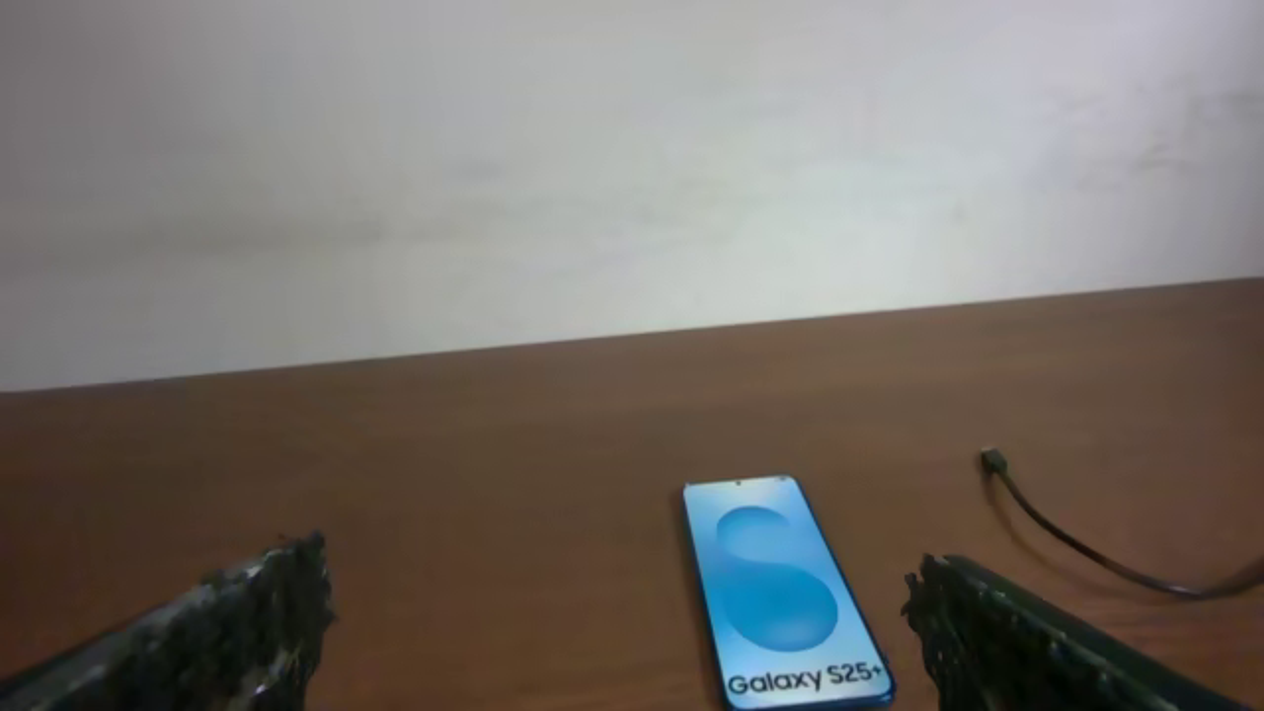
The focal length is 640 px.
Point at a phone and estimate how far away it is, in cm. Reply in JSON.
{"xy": [800, 660], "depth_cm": 29.5}
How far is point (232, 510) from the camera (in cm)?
43.0
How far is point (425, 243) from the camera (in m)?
0.597
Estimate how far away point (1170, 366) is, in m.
0.536
